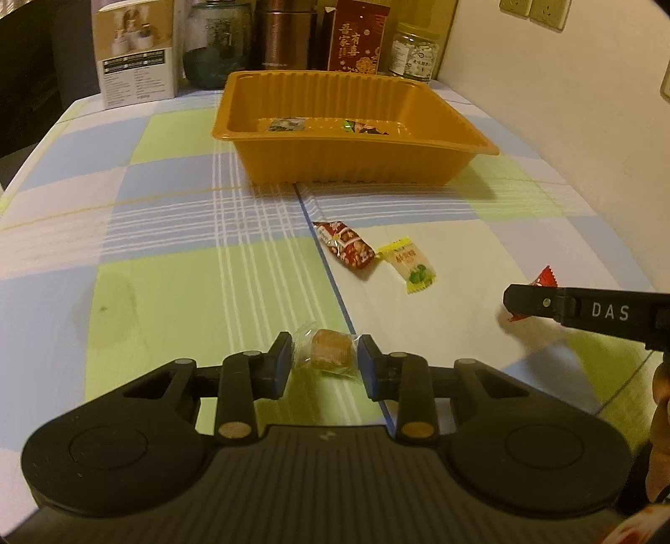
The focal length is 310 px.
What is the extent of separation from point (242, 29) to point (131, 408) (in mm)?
551

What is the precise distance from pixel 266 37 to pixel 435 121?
0.327m

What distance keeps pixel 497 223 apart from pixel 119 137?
47.1 cm

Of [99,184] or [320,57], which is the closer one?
[99,184]

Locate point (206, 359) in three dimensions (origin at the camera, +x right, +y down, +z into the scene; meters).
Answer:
(-0.070, 0.056, 0.167)

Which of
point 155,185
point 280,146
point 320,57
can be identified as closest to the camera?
point 280,146

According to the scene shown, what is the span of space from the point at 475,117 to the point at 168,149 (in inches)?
20.94

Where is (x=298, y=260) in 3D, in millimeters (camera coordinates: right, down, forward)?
(-21, -3, 229)

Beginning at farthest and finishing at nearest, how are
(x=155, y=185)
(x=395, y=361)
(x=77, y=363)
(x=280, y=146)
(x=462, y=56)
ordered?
(x=462, y=56)
(x=155, y=185)
(x=280, y=146)
(x=77, y=363)
(x=395, y=361)

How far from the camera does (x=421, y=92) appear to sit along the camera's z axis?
374 mm

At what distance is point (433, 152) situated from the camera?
0.263 metres

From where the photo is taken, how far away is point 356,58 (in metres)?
0.498

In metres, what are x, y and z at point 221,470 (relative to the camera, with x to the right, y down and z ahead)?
(-0.020, 0.038, 0.047)

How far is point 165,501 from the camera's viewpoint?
0.118 ft

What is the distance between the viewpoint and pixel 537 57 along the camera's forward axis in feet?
1.252

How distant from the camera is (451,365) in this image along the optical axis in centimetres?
18.3

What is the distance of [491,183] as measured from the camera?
0.346m

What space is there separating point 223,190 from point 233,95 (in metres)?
0.106

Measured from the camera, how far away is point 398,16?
515 mm

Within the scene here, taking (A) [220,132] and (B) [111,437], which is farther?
(A) [220,132]

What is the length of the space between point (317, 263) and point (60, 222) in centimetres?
25.2

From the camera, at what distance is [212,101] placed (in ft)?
1.351

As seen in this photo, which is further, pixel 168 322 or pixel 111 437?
pixel 168 322
